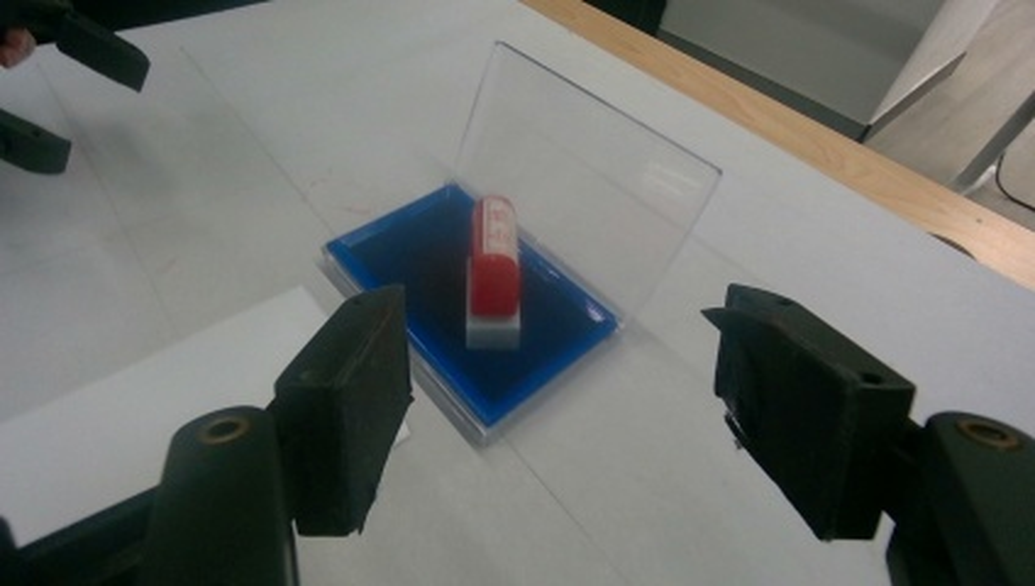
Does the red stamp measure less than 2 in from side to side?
Yep
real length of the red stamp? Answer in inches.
My estimate is 2.6 in.
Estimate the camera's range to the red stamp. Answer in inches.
Approximately 8.3 in.
